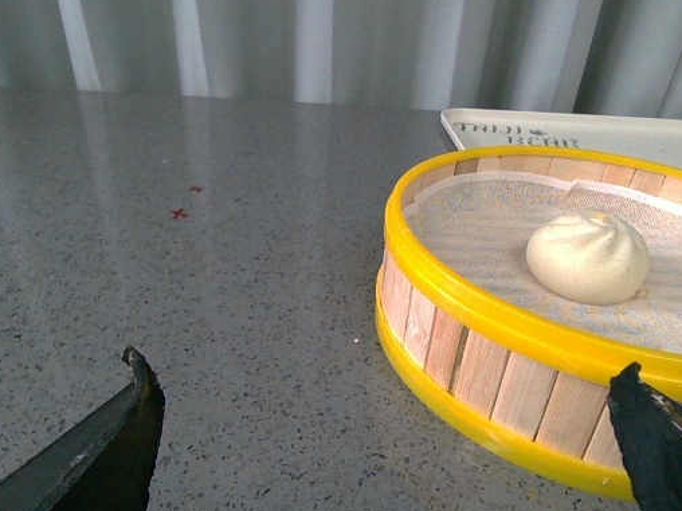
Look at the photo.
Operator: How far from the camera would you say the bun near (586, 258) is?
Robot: 10 inches
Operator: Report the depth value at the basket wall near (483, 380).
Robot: 8 inches
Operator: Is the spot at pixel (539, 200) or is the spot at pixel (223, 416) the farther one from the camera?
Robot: The spot at pixel (539, 200)
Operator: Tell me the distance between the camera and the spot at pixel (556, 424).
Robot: 8 inches
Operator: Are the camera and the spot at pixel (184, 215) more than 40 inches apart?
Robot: No
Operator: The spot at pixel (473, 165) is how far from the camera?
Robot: 14 inches
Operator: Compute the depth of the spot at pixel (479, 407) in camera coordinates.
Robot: 9 inches
